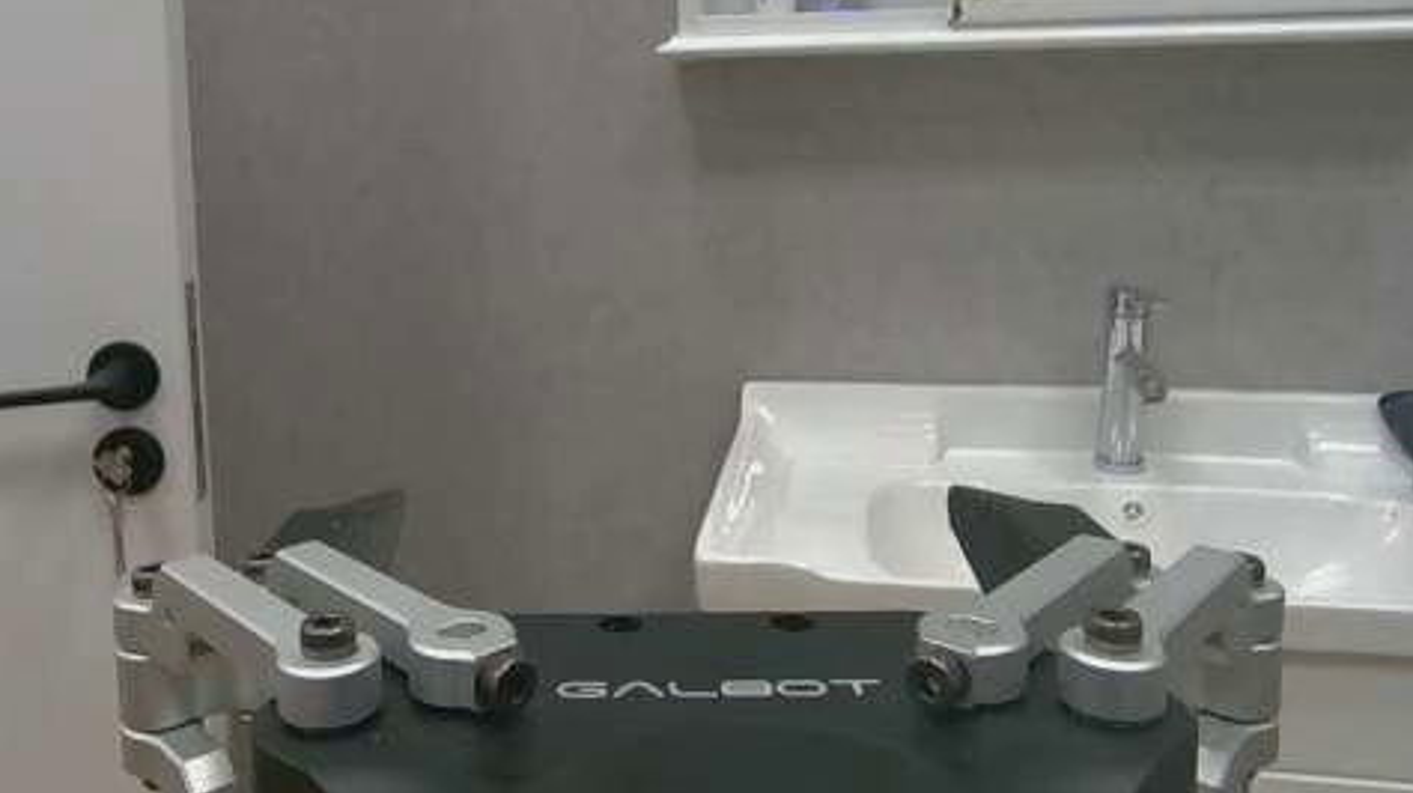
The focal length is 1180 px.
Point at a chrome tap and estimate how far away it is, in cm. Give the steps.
Position in the image: (1134, 383)
Edge pixels: (1126, 473), (1142, 289)
Size in the image = √((1142 − 1126)² + (473 − 289)²) = 185 px
Real size ≈ 19.4 cm
Distance = focal length × real size / size in the image = 1180 × 19.4 / 185 = 123.7 cm
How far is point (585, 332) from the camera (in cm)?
137.2
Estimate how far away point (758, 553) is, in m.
0.93
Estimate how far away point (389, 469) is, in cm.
145.1
